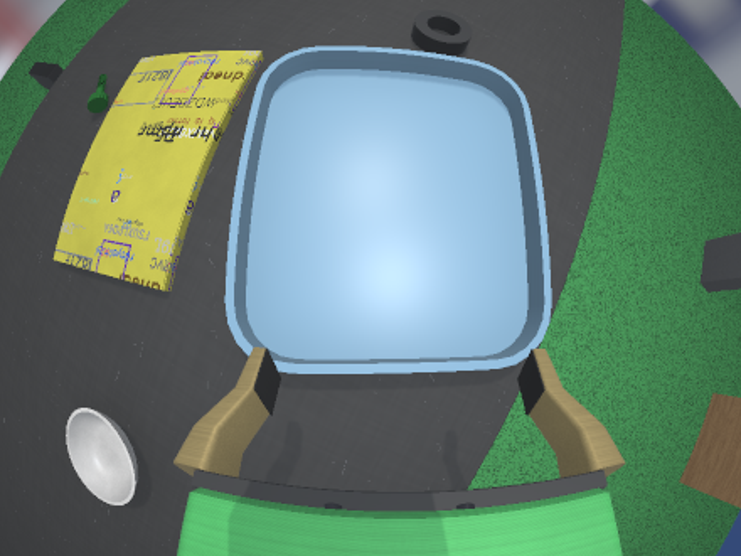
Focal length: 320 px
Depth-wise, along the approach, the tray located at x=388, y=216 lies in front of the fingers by 130mm.
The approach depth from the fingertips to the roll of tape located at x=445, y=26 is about 287mm.
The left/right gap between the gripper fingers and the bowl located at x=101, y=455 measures 259mm to the left.
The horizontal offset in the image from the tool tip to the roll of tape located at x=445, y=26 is 44mm to the right.
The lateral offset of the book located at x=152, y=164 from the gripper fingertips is 195mm to the left.
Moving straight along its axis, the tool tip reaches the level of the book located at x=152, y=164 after 142mm.
